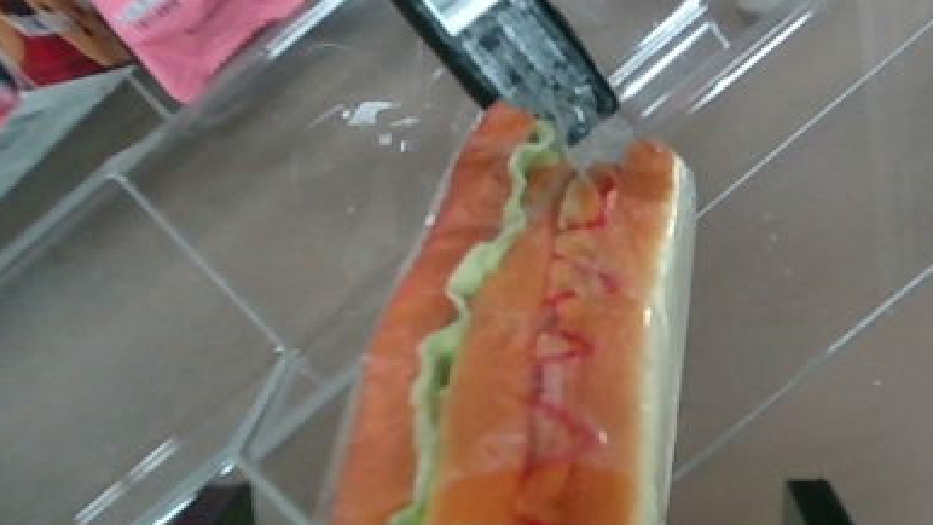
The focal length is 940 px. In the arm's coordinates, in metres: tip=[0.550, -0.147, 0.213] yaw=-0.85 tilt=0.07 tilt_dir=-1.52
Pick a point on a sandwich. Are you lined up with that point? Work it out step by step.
Sandwich: pixel (525, 390)
Spot straight below the gripper: (527, 493)
Gap right in the image ~ 0.000 m
Gap up in the image ~ 0.021 m
Image right, in the arm's axes = (cos(yaw), sin(yaw)) = (cos(-0.85), sin(-0.85)) = (0.660, -0.751)
Image up, in the arm's axes = (-sin(yaw), cos(yaw)) = (0.751, 0.660)
Move = gap right * image right + gap up * image up = 0.000 * (0.660, -0.751) + 0.021 * (0.751, 0.660) = (0.016, 0.014) m
Goal = tip + move = (0.550, -0.147) + (0.016, 0.014) = (0.566, -0.133) m
Distance to move = sqrt(0.016**2 + 0.014**2) = 0.021 m
Lined up (within 0.02 m)? 0.021 >= 0.02, so no
